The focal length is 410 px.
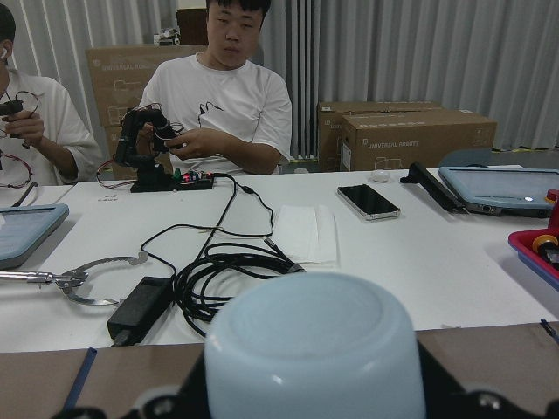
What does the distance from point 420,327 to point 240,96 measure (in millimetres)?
1010

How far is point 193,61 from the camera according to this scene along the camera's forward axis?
1382mm

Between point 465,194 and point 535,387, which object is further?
point 465,194

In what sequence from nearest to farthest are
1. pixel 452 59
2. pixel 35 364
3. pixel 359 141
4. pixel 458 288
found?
pixel 35 364
pixel 458 288
pixel 359 141
pixel 452 59

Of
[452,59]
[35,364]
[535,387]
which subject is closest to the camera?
[535,387]

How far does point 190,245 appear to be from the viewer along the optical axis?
0.762 meters

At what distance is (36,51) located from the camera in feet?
9.454

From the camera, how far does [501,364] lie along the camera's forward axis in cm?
39.3

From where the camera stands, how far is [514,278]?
0.644m

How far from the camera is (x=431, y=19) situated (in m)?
3.044

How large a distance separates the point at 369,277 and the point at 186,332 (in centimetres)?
29.6

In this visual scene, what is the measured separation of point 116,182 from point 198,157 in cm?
28.9

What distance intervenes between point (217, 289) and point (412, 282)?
307 millimetres

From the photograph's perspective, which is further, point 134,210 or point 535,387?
point 134,210

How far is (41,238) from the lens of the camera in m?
0.743

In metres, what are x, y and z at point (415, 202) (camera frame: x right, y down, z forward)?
(0.298, -0.015, 0.905)

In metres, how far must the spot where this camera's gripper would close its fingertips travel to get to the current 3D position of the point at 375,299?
0.058

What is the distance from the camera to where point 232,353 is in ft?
0.325

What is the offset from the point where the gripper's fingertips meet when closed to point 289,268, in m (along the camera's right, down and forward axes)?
(0.002, 0.038, 0.497)

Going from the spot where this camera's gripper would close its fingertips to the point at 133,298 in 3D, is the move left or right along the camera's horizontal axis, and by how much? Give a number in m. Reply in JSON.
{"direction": "left", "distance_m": 0.220}

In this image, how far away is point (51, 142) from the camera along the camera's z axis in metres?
1.216

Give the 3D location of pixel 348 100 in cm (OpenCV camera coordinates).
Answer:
(53.7, -87.6, 327.2)

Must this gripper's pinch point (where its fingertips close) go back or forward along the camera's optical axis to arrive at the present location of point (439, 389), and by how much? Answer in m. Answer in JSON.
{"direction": "back", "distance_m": 0.044}

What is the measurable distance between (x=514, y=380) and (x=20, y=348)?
577 mm

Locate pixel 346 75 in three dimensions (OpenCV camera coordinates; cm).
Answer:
(51.0, -105.3, 318.9)

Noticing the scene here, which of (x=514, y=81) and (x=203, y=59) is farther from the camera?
(x=514, y=81)

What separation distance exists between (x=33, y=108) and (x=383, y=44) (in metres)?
2.594
